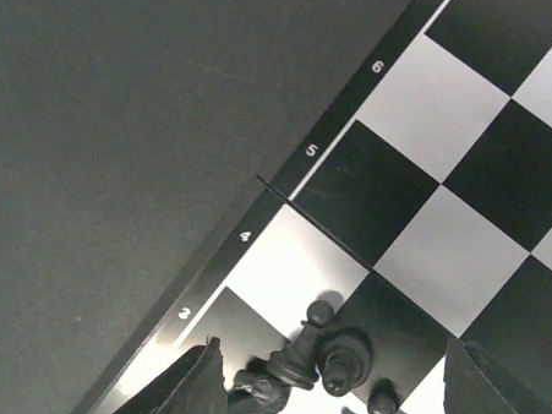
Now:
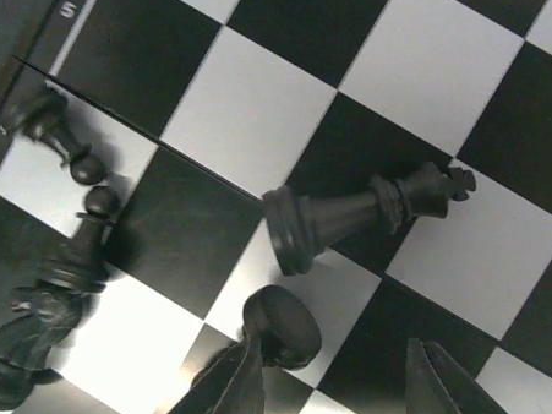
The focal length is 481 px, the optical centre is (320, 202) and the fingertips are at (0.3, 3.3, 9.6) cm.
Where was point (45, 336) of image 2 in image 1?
out of view
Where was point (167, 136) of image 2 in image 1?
[378, 266]
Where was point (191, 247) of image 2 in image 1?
[386, 360]
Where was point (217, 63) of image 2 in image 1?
[430, 213]
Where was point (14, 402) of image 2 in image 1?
out of view
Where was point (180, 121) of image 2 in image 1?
[392, 257]
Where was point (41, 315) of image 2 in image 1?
[259, 398]
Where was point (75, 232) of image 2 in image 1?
[298, 336]
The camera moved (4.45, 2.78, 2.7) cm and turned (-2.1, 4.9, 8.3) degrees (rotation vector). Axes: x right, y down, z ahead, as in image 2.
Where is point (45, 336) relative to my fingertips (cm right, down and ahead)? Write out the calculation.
Same point in image 1: out of view, so can't triangulate
Estimated depth ≈ 11.1 cm
Right of the camera = (x − centre x) × depth ÷ focal length = (45 − 320) × 11.1 ÷ 481 = -6.3 cm
Down from the camera = (y − centre y) × depth ÷ focal length = (336 − 202) × 11.1 ÷ 481 = 3.1 cm
From the fingertips = (right, down, depth) − fingertips = (-6.3, 3.1, 11.1) − (0.3, 3.3, 9.6) = (-6.6, -0.2, 1.5) cm
Between the fingers? no
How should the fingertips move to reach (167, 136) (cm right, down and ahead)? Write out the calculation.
Same point in image 1: (378, 266)
Lens distortion: small
Corrected for the turn = (378, 266) rotated by (2.1, -4.9, -8.3) degrees = (344, 242)
Disparity in x = 344 − 167 = 177 px
Pixels from centre = 344 − 320 = 24 px
Depth = (focal length × move right − pixels from centre × move ahead) ÷ disparity = (481 × 4.45 − 24 × 2.7) ÷ 177 = (2140.45 − 64.8) ÷ 177 = 2075.65 ÷ 177 = 11.7 cm
Right of the camera = (x − centre x) × depth ÷ focal length = (167 − 320) × 11.7 ÷ 481 = -3.7 cm
Down from the camera = (y − centre y) × depth ÷ focal length = (136 − 202) × 11.7 ÷ 481 = -1.6 cm
From the fingertips = (right, down, depth) − fingertips = (-3.7, -1.6, 11.7) − (0.3, 3.3, 9.6) = (-4.0, -4.9, 2.1) cm
Between the fingers? no
